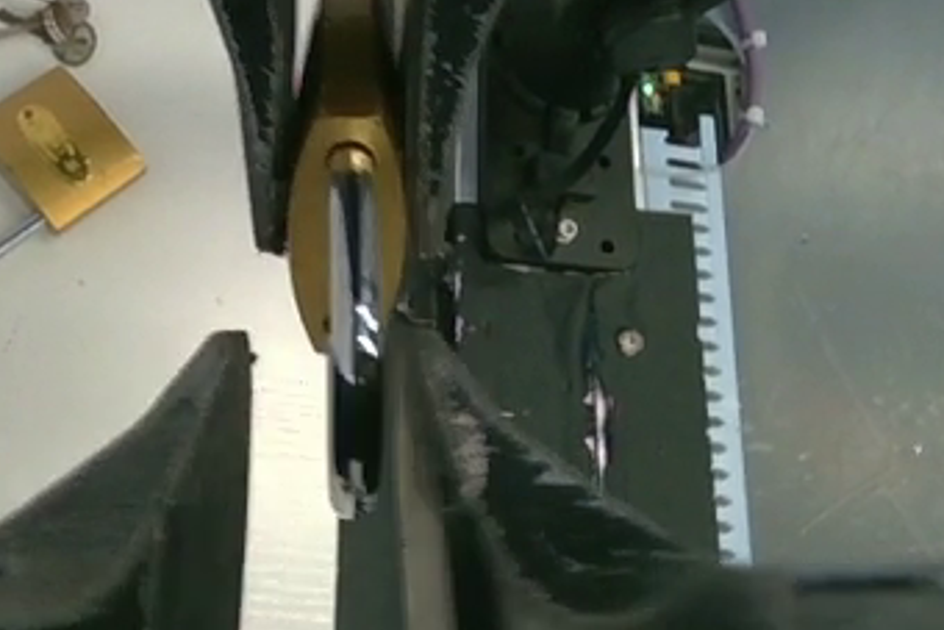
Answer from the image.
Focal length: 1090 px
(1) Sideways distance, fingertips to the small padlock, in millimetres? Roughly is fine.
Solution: Left 107 mm
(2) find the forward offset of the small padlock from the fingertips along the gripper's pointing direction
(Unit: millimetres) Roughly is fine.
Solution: 208 mm
